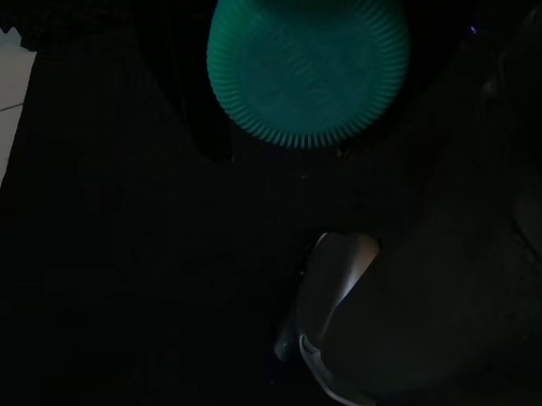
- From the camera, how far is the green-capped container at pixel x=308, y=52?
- 6.9 centimetres.
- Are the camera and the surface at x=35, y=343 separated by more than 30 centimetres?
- Yes.
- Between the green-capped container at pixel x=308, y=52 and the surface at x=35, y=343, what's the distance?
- 59.5 centimetres.
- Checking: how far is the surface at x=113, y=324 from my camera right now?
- 54.1 centimetres.
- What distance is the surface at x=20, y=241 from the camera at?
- 58.3 centimetres.
